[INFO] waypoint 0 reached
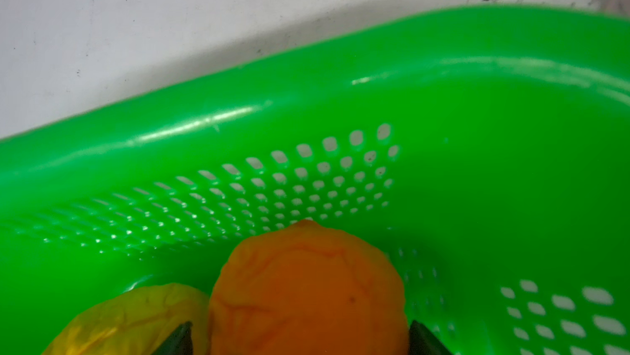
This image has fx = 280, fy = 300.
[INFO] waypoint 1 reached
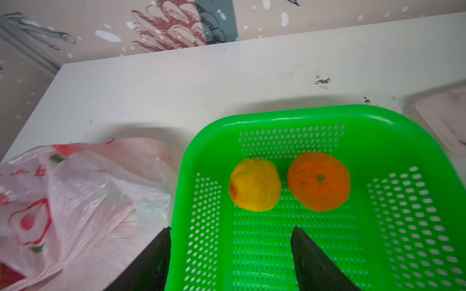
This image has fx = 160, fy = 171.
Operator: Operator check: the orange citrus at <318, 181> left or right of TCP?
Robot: right
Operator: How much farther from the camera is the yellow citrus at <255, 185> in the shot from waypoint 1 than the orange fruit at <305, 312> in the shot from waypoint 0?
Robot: 4.6 in
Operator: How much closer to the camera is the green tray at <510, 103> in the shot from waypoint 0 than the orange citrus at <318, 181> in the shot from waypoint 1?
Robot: 4.9 in
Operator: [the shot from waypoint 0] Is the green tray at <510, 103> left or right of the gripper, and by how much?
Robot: right by 1.9 in
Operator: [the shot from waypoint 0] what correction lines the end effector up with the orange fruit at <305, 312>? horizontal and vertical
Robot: right by 0.1 in, up by 0.7 in
